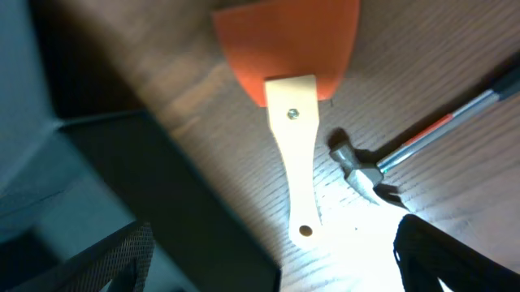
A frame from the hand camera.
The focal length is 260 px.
Query: My fingers vs the hammer at (366,173): how far apart, left to right?
[1] 0.08 metres to the right [2] 0.08 metres to the left
Result: 1
Query: How much more forward travel do the fingers need to be level with the hammer at (366,173)?
[1] 0.18 metres [2] 0.10 metres
Result: 2
